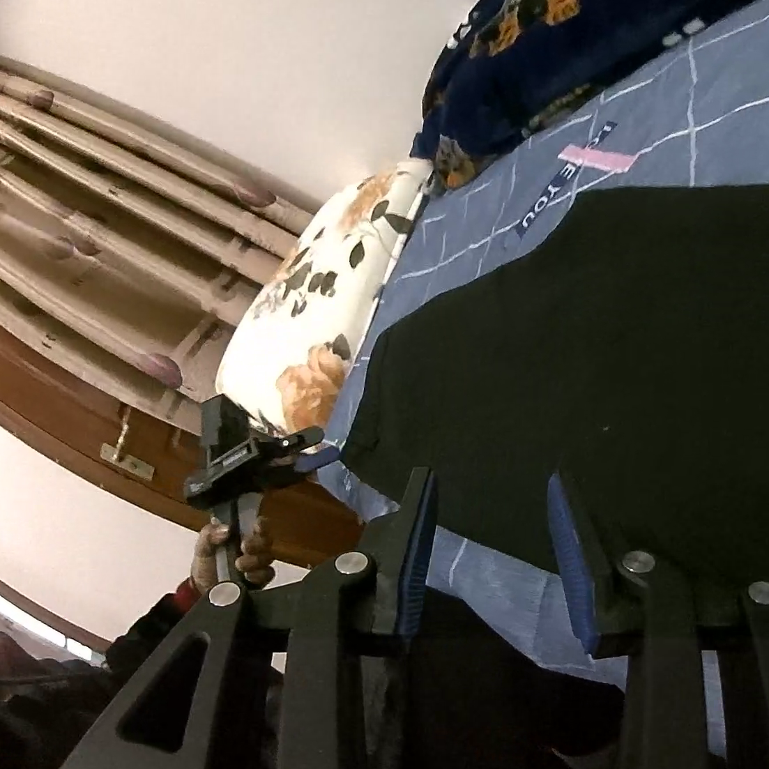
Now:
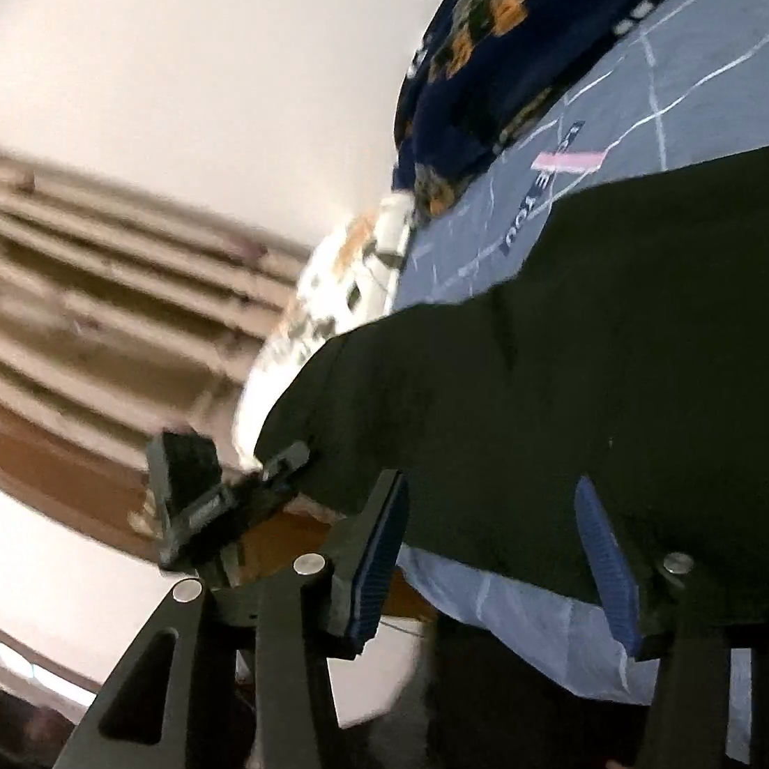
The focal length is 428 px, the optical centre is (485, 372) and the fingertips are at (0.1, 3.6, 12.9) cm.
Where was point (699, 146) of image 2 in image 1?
[728, 167]
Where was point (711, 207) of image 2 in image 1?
[729, 225]
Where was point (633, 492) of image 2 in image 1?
[613, 487]
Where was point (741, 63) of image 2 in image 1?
out of view
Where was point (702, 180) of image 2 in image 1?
[724, 202]
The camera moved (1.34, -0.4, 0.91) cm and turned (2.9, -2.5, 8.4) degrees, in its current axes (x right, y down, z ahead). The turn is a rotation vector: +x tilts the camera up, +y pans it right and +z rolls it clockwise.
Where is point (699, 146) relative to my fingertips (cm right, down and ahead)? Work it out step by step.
Match in image 1: (728, 167)
Lens distortion: too large to triangulate
Depth by eye ≈ 17.6 cm
Right of the camera ≈ 11.0 cm
Down from the camera ≈ -11.6 cm
Offset = (right, down, depth) - fingertips = (11.0, -11.6, 17.6) - (0.1, 3.6, 12.9) = (10.9, -15.2, 4.7) cm
Is that point where the fingertips would close? no
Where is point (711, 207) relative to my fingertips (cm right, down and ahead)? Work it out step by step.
Match in image 1: (729, 225)
Lens distortion: too large to triangulate
Depth by eye ≈ 15.2 cm
Right of the camera ≈ 9.5 cm
Down from the camera ≈ -7.0 cm
Offset = (right, down, depth) - fingertips = (9.5, -7.0, 15.2) - (0.1, 3.6, 12.9) = (9.4, -10.6, 2.3) cm
Is that point where the fingertips would close? no
